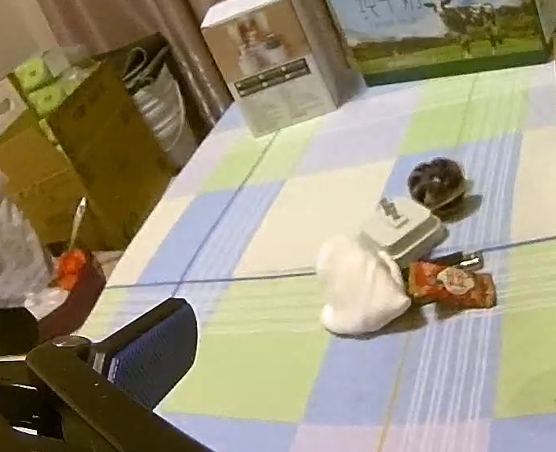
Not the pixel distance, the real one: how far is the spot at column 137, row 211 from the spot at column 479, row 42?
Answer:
It's about 1083 mm.
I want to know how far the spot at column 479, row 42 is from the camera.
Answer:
714 mm, roughly.
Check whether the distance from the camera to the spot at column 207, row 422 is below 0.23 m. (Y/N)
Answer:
N
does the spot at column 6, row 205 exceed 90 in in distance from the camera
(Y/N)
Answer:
N
